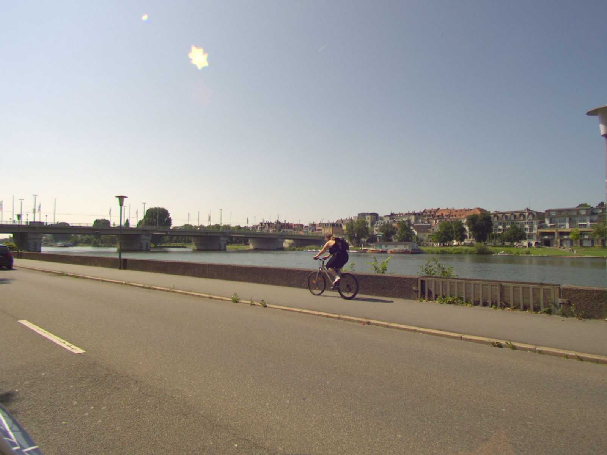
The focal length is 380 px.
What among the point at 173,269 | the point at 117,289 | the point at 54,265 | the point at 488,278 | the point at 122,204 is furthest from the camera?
the point at 54,265

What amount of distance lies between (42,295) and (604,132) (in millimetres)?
14469

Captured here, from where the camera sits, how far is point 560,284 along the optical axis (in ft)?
25.6

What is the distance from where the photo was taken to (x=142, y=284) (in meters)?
14.7

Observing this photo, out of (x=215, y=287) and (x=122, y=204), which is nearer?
(x=215, y=287)

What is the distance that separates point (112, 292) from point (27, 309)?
399 centimetres

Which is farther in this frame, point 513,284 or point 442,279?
point 442,279

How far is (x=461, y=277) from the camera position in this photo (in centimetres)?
915

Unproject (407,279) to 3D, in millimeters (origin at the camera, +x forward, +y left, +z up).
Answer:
(9791, -2688, -1306)

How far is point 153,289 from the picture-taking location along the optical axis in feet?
42.5

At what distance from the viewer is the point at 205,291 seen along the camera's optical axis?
12252 mm

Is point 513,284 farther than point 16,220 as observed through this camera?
No

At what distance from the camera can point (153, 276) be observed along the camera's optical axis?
59.9 feet

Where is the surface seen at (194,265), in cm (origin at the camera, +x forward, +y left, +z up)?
(1638, 472, -161)

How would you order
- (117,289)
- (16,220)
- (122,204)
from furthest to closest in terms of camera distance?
(16,220)
(122,204)
(117,289)

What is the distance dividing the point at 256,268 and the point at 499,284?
828 cm

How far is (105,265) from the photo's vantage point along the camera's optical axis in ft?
72.2

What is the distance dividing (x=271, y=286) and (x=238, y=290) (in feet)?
4.14

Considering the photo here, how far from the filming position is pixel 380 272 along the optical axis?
36.3 ft

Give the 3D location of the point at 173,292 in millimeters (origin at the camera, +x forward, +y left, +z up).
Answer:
(11928, 4120, -1990)

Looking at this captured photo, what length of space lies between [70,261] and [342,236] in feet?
76.3

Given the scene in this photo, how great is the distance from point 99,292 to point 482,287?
11465 mm

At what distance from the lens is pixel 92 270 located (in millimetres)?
23266
